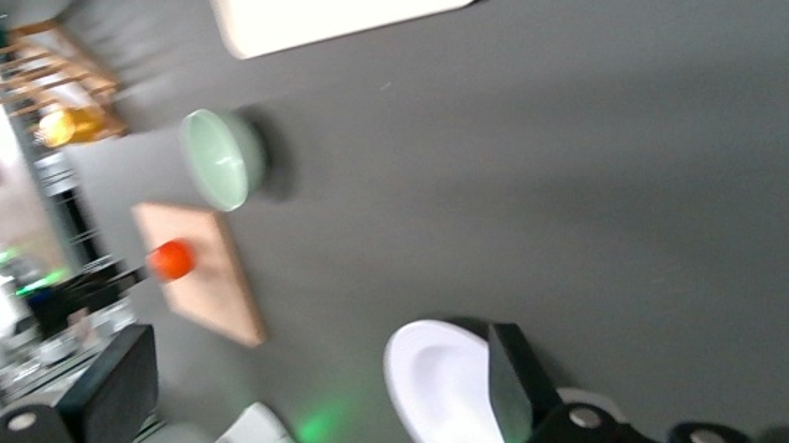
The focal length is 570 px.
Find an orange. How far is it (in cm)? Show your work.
Location: (172, 258)
Edges: (164, 243), (181, 278)
Apparent size = √((181 − 164)² + (278 − 243)²) = 39 px
True size ≈ 6.7 cm
Depth = focal length × true size / apparent size = 570 × 6.7 / 39 = 97.9 cm
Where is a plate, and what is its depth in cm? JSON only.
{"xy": [440, 390], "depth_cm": 61.3}
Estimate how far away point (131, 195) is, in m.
1.177
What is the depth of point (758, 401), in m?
0.377
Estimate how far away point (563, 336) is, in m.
0.478
